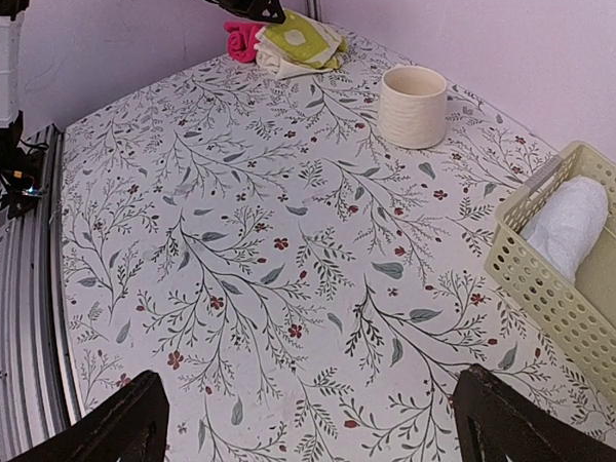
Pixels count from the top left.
Input: Would you agree or disagree that, from the camera's view, the cup is not on the gripper's left?
Output: agree
Input: Which half of the photo could be discarded by mistake without losing the towel near [564, 231], right or left?
Output: left
Input: If this photo were mirrored left to right, would the basket near [586, 315] end up on the right half?
Output: no
